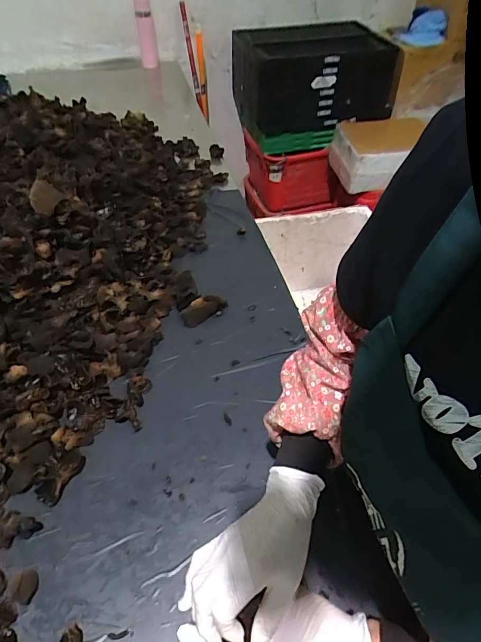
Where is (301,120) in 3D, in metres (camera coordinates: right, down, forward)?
(0.250, -0.827, 1.635)

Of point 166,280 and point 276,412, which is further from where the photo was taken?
point 166,280

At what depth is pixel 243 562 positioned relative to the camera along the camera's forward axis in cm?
34.6

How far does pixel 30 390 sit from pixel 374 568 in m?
0.514

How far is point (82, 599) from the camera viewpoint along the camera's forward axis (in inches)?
17.51

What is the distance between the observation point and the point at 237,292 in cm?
75.5

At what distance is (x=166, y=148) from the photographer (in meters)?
1.090

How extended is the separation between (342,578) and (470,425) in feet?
1.007

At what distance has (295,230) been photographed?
120.5cm

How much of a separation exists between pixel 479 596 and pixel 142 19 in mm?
1797

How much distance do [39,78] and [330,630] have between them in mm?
2211

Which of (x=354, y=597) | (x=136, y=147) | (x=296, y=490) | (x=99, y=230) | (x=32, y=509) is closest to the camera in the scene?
(x=296, y=490)

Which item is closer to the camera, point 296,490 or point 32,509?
point 296,490

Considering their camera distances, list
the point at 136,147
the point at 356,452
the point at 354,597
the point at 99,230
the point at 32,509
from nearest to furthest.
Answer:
1. the point at 356,452
2. the point at 354,597
3. the point at 32,509
4. the point at 99,230
5. the point at 136,147

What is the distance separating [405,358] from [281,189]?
1652 mm

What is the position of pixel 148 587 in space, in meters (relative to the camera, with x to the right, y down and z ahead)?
(-0.105, 0.304, 0.451)

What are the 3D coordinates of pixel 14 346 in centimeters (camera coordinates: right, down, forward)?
(-35.5, 4.0, 62.0)

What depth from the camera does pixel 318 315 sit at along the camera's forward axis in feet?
1.484

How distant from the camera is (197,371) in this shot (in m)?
0.649

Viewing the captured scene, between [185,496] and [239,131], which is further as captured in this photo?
[239,131]

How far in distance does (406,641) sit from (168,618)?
0.797 feet

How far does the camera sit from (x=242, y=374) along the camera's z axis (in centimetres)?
64.3

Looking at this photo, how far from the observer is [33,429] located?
559 mm
